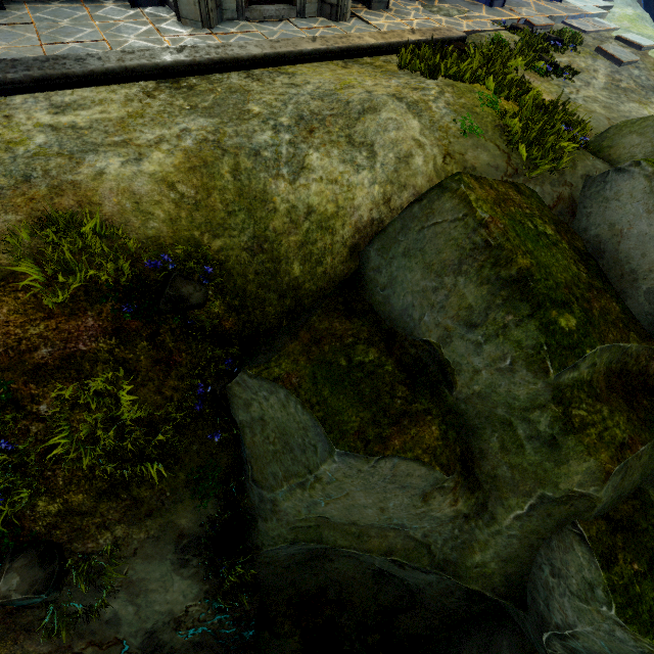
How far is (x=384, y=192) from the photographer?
18.1 feet

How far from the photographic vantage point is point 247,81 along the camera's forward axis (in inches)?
254

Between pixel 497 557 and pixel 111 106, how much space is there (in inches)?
358

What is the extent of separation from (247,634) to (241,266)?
25.6 feet

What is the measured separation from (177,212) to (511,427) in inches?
214

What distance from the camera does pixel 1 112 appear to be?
509 centimetres

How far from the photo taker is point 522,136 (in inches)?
227

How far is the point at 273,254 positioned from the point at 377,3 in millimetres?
9451

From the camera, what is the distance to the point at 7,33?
20.5 ft

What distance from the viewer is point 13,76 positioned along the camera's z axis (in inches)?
205

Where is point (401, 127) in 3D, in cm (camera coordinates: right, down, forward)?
(128, -345, 565)

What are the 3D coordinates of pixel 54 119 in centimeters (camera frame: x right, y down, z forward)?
(-430, -328, 516)

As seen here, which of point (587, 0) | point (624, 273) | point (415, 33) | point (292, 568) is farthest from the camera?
point (587, 0)

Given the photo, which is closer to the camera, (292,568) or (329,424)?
(329,424)

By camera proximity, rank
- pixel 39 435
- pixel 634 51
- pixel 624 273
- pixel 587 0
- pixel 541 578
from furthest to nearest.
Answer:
pixel 587 0 → pixel 634 51 → pixel 624 273 → pixel 541 578 → pixel 39 435

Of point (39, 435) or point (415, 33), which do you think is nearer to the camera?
point (39, 435)

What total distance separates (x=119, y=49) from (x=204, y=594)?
10114 millimetres

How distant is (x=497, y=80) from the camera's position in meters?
6.34

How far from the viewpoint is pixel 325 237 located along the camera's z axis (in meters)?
5.55

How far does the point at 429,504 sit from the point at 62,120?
791cm

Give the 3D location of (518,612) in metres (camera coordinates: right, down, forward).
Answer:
(2.93, 4.37, 5.01)

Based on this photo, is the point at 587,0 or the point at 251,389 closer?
the point at 251,389

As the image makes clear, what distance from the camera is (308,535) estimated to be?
522 centimetres
